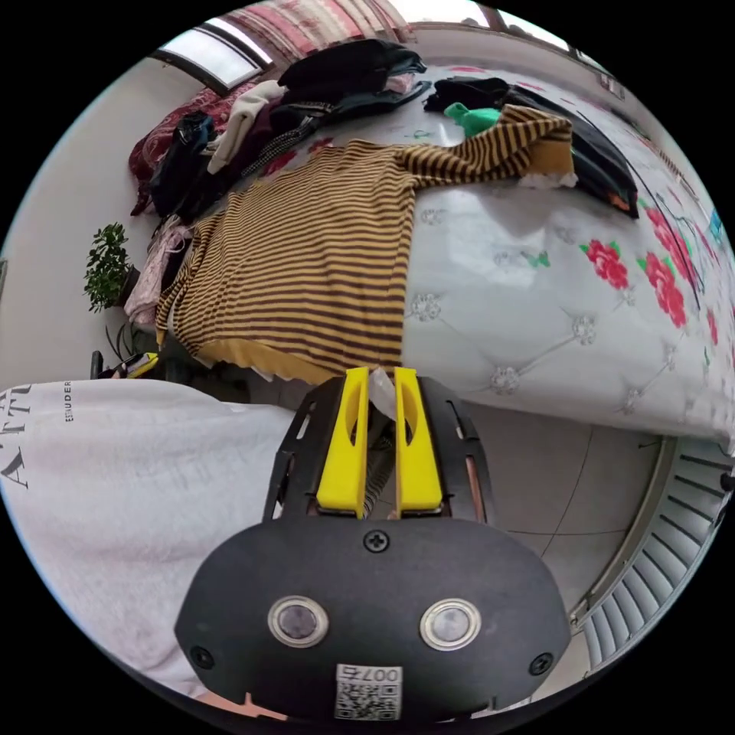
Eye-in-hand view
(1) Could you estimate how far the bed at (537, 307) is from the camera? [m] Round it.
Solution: 0.16
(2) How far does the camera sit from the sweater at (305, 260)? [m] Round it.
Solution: 0.25
